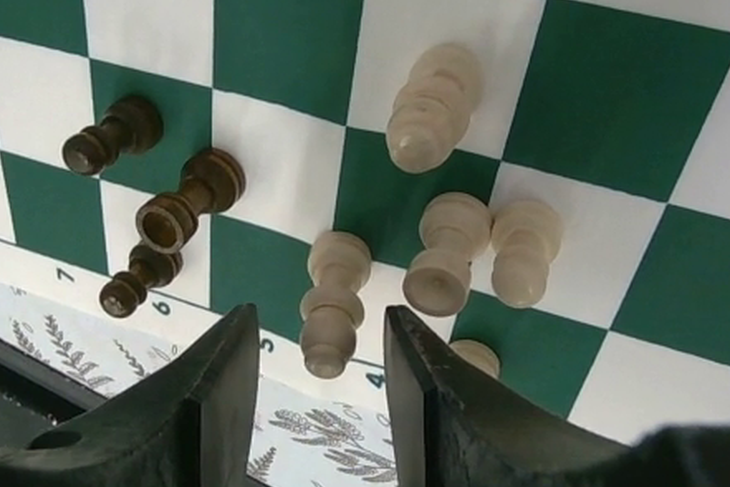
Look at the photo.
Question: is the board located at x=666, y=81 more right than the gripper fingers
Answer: Yes

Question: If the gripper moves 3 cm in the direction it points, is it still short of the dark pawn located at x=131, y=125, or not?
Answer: Yes

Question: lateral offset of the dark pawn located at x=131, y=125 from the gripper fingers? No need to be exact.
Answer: 5 cm to the left

